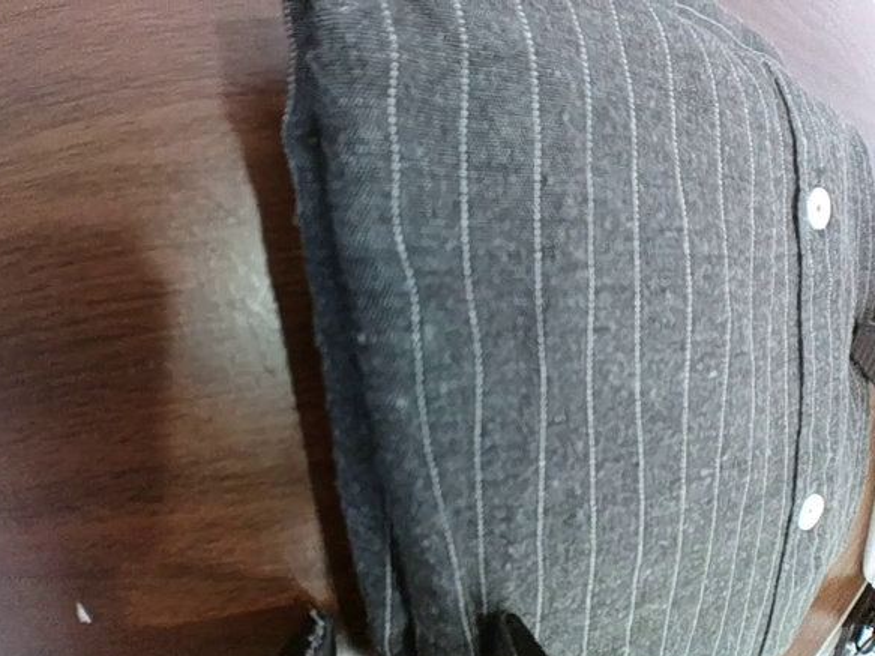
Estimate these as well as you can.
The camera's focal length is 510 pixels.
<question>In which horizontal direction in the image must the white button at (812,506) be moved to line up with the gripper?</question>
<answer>left</answer>
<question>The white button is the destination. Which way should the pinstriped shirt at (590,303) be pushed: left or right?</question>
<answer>right</answer>
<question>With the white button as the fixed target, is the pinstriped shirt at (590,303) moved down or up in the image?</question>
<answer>down</answer>
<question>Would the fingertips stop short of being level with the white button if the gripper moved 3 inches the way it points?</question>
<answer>no</answer>
